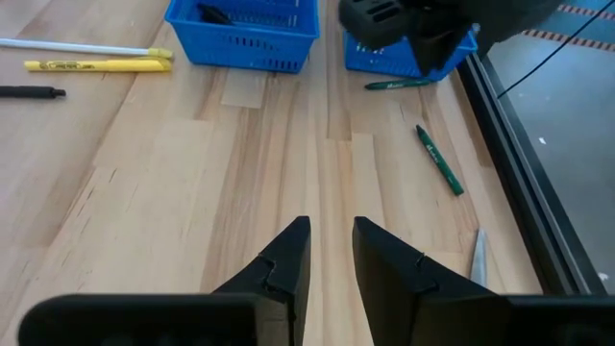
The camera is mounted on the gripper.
The grey pen — how far ahead of the fingertips along the approach axis?
roughly 0.123 meters
How far back from the lens is the long white pencil?
roughly 0.329 meters
Is the gripper currently to the right of the long white pencil, so that it must move left? Yes or no?
yes
Do you need to move left to be aligned with the grey pen? Yes or no?
no
End effector frame, image vertical: up or down toward the grey pen?
down
